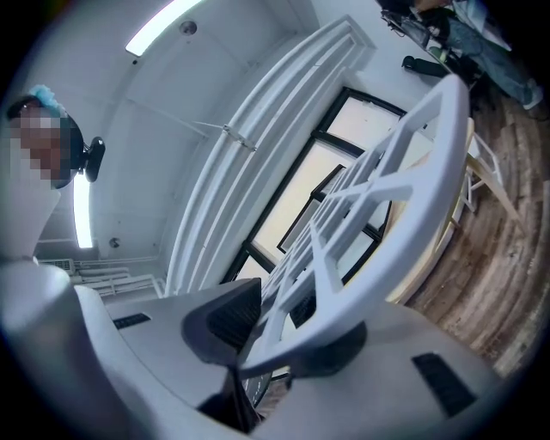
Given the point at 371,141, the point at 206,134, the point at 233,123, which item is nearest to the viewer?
the point at 233,123

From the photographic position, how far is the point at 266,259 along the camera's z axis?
158.7 centimetres

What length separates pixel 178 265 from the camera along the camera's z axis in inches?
47.44

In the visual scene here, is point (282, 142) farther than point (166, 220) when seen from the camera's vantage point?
No

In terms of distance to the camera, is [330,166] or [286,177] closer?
[330,166]

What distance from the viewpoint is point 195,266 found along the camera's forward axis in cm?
151.0

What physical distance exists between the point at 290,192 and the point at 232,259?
1215 millimetres

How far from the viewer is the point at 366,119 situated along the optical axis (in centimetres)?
112.1

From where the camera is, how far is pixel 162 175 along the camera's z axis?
1503 mm

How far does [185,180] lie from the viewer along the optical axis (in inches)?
70.19

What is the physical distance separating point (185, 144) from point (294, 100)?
1556 mm

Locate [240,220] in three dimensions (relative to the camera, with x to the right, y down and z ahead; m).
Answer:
(-0.396, 0.044, 1.433)

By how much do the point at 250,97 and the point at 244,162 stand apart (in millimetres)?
574

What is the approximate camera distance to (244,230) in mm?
1549

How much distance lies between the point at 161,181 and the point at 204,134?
93.5cm

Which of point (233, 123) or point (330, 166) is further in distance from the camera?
point (330, 166)

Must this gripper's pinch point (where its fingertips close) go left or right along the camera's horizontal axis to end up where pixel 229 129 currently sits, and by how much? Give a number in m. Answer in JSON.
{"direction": "left", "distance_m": 0.335}

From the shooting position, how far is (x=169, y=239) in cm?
197.5

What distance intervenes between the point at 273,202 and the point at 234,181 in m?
0.548

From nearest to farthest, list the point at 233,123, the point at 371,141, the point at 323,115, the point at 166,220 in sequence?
the point at 233,123 < the point at 371,141 < the point at 323,115 < the point at 166,220

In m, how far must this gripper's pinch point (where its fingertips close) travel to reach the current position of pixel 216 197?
1.219

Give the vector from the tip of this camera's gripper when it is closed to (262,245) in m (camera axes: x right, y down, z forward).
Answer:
(-0.162, 0.324, 1.563)

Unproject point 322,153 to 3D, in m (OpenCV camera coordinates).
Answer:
(0.544, -0.728, 1.368)

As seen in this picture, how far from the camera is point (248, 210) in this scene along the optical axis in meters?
1.389

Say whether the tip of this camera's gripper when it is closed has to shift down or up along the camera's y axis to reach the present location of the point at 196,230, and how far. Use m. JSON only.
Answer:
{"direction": "down", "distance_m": 0.096}

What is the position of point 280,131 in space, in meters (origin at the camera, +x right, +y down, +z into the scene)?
(0.056, -0.929, 1.267)

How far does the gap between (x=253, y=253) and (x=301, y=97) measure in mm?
1946
